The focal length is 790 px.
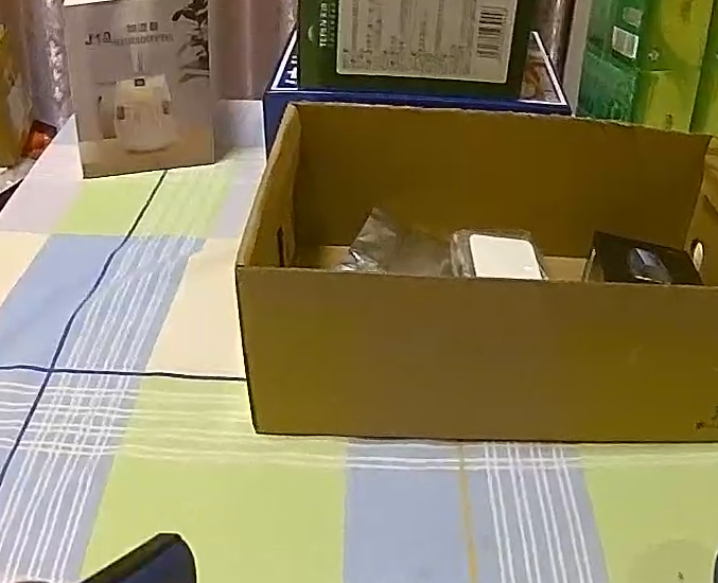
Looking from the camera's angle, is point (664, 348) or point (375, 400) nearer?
point (664, 348)

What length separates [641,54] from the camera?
66.0 centimetres

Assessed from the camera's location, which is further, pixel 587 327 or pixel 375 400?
pixel 375 400

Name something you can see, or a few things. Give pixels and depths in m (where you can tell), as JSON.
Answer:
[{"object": "green carton", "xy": [420, 14], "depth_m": 0.646}, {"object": "small white box", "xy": [500, 258]}, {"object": "open cardboard box", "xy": [521, 369], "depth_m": 0.443}, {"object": "crinkled silver packet", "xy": [388, 242], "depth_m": 0.566}, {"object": "checked tablecloth", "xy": [478, 517], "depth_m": 0.436}, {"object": "white appliance carton", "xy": [144, 67], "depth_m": 0.690}]

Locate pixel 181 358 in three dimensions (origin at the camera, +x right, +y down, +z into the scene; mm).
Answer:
(-125, 45, 545)

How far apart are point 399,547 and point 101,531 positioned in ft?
0.56

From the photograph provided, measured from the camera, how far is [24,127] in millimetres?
1266

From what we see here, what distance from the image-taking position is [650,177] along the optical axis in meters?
0.59

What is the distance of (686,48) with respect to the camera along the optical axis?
2.194 feet

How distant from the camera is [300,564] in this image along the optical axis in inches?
16.18

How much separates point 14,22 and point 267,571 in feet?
5.39

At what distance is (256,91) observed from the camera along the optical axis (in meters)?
1.77

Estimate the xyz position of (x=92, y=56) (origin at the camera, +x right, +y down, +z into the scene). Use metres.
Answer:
(-0.245, -0.214, 0.672)

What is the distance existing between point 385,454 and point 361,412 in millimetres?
31

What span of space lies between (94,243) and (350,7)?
29.3 cm

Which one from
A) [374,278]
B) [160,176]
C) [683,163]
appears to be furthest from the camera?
[160,176]

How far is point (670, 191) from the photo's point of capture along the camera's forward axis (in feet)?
1.96

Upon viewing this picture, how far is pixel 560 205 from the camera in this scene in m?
0.61
